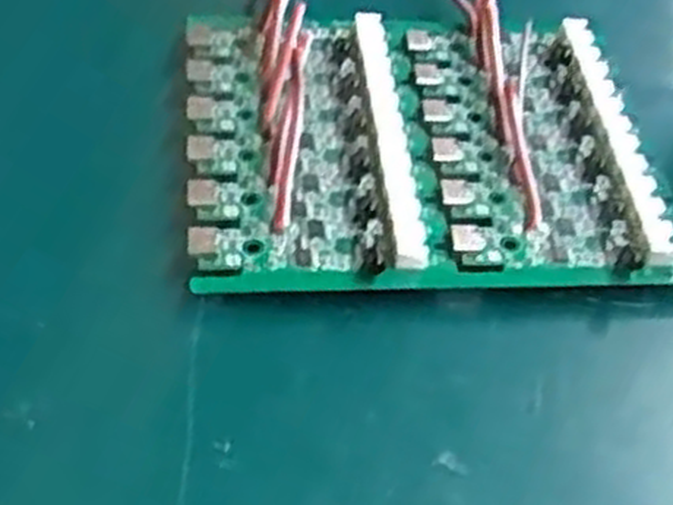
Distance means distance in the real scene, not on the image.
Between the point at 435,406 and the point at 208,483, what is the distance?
5.2cm

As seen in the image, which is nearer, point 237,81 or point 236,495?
point 236,495

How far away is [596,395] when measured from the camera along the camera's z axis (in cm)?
24.0

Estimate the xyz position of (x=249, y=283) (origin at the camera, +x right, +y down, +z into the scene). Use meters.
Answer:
(-0.020, 0.007, 0.250)

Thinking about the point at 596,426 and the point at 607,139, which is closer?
the point at 596,426

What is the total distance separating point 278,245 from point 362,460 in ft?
0.19

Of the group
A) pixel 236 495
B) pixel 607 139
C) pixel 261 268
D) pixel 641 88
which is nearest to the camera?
pixel 236 495

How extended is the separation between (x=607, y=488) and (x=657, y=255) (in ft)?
0.21

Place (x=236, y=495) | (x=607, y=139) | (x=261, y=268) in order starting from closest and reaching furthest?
(x=236, y=495) < (x=261, y=268) < (x=607, y=139)

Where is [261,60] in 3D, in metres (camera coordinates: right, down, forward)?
(-0.021, -0.054, 0.304)

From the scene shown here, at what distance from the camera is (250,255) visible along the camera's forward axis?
255 millimetres

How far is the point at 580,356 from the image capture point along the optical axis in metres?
0.25

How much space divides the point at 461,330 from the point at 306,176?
58 mm

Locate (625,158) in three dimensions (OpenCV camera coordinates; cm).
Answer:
(7.6, -2.5, 28.1)

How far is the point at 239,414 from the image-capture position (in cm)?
23.3

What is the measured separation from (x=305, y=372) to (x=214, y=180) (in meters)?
0.06

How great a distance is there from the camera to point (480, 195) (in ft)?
0.90

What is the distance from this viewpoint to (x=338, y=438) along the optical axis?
0.23 meters

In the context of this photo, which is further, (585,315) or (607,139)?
(607,139)

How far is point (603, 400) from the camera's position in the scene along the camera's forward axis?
0.784ft

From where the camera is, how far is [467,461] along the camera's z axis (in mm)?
227

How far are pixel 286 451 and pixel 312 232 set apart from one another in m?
0.06

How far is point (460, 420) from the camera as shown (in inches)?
9.20
